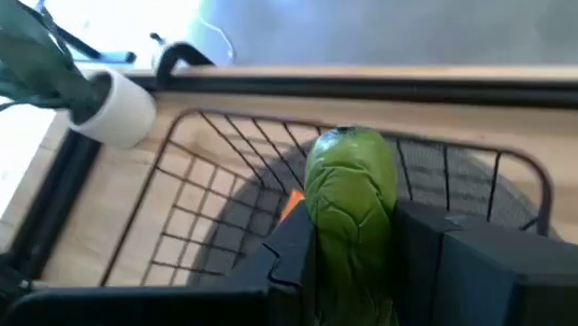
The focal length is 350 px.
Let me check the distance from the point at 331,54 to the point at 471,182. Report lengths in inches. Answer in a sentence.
distance from the point at 331,54 to the point at 471,182 is roughly 51.0 in
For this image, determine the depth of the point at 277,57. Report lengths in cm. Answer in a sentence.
Measured from the camera, the point at 277,57 is 163.4 cm away.
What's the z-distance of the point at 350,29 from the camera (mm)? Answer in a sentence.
Measured from the camera, the point at 350,29 is 1499 mm away.
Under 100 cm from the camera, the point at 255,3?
No.
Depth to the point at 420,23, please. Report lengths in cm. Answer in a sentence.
In this image, the depth of the point at 420,23 is roughly 135.2 cm.
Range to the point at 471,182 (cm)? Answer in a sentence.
Relative to the camera, the point at 471,182 sits at a depth of 30.0 cm.
